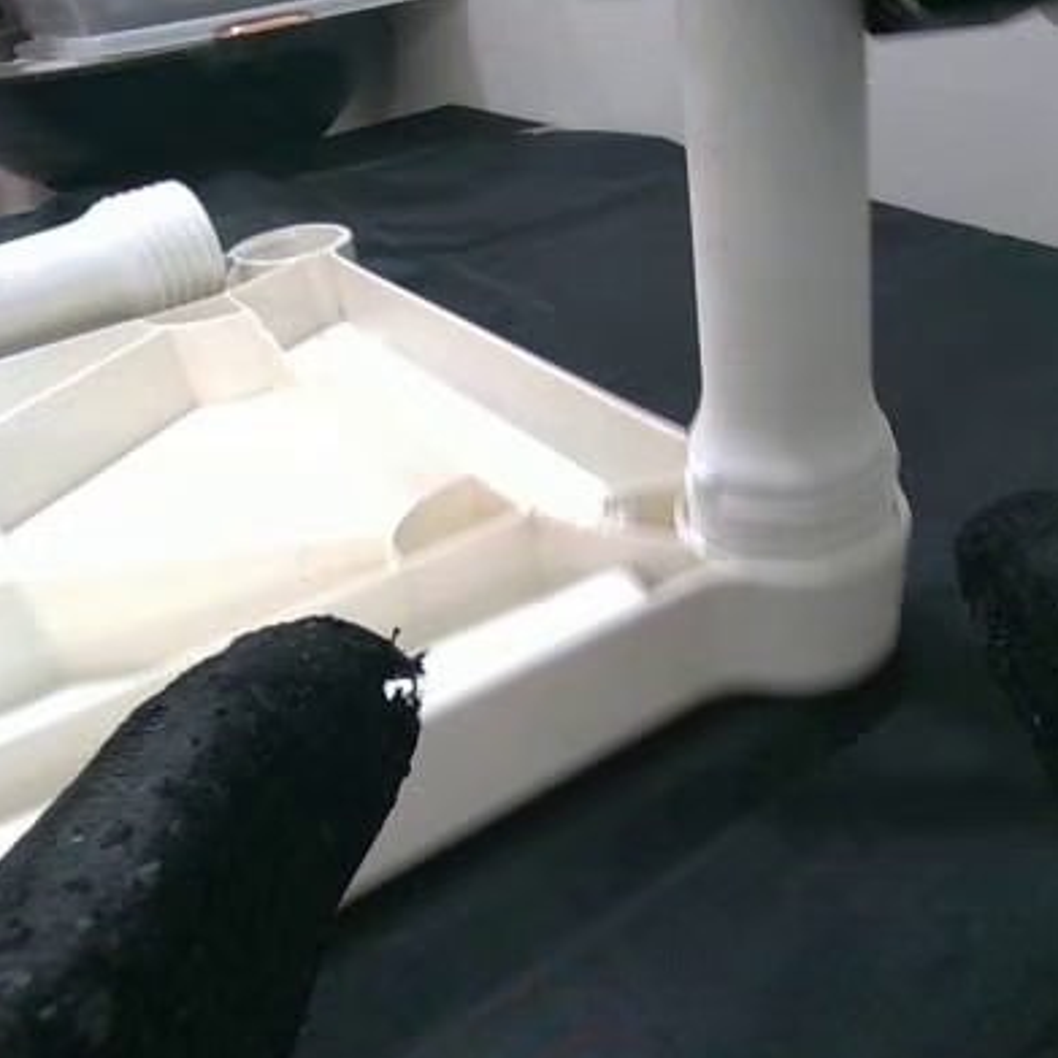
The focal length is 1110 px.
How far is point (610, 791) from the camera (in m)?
0.21
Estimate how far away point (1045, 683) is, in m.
0.09
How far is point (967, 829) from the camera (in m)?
0.20
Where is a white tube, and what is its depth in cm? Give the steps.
Position in the image: (794, 464)
Opposite edges: (695, 237), (871, 233)
Span in pixels = √((871 − 695)² + (237 − 233)²) = 176 px
Actual span ≈ 3.2 cm
Distance from the camera = focal length × actual span / span in pixels = 1110 × 3.2 / 176 = 20.2 cm
